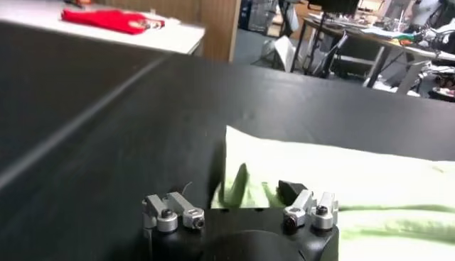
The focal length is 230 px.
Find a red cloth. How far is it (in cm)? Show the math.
Pixel: (114, 20)
Edges: (62, 12), (139, 24)
Apparent span = √((139 - 62)² + (24 - 12)²) = 78 px
Physical span ≈ 22.9 cm
Distance from the camera = focal length × physical span / apparent span = 230 × 22.9 / 78 = 67.5 cm
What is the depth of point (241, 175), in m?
0.234
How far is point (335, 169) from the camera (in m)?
0.271
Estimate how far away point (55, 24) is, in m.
0.668
